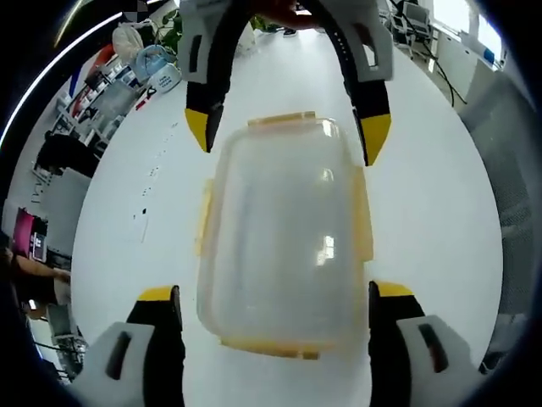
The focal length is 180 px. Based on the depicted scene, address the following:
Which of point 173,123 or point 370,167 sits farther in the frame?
point 173,123

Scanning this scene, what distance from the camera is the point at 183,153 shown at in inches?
10.99

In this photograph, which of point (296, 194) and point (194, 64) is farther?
point (296, 194)

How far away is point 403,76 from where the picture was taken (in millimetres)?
235

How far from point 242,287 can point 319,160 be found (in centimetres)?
16.6

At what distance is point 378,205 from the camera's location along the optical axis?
0.167 meters

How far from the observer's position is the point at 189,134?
0.975 ft

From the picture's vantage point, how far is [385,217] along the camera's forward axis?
0.526 feet

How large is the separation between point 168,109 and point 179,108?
62 millimetres

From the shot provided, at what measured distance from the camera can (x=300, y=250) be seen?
6.64 inches

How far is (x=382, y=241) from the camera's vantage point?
0.153 m

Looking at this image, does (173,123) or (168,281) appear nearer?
(168,281)

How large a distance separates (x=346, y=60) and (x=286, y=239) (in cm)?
15.9

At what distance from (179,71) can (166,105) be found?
0.200 metres

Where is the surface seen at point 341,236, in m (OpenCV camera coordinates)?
(0.064, 0.032, 0.162)

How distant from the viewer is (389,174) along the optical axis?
6.89 inches

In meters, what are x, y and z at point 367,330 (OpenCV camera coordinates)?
(0.088, 0.120, 0.120)

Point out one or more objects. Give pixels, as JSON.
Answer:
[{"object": "white table", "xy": [440, 195]}, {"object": "clear plastic food container", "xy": [284, 236]}]
